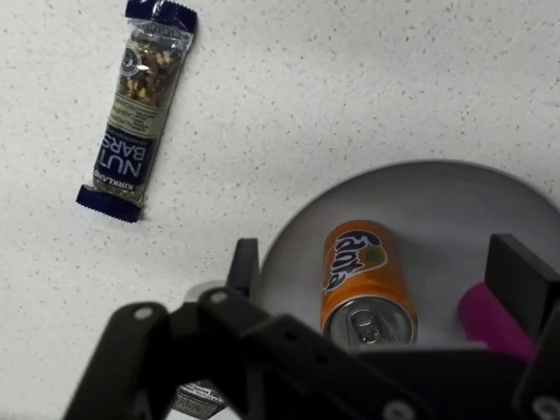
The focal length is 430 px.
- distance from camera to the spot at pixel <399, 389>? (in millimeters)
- 74 mm
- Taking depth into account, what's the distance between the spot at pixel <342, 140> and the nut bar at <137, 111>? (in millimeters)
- 144 mm
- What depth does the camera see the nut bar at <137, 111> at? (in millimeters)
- 297 mm
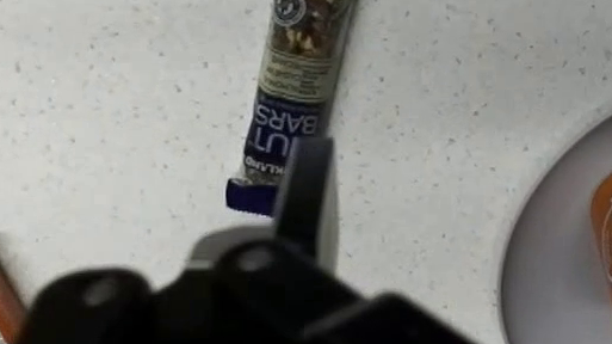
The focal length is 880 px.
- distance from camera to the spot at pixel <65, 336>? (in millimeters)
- 107 mm
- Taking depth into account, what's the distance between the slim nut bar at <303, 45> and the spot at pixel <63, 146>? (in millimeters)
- 145 mm
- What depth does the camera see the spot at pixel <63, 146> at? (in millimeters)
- 474 mm
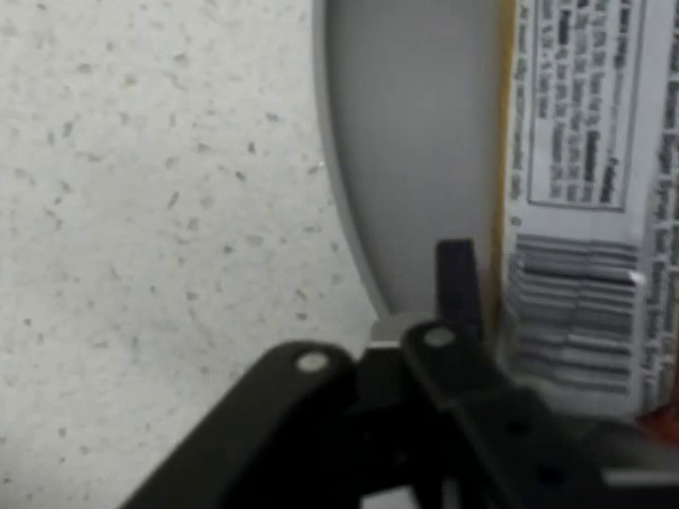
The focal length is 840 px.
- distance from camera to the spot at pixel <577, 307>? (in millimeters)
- 151 mm
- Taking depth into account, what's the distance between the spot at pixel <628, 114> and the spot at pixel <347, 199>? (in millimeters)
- 61 mm
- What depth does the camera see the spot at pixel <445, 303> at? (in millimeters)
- 140 mm
